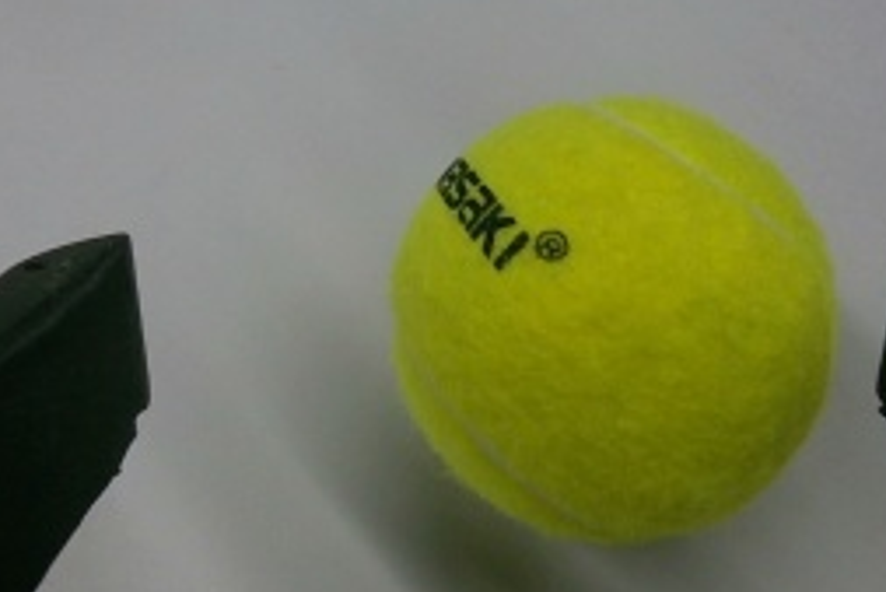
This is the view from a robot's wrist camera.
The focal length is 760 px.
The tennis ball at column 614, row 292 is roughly 0.057 m across.
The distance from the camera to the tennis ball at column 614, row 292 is 0.088 m.
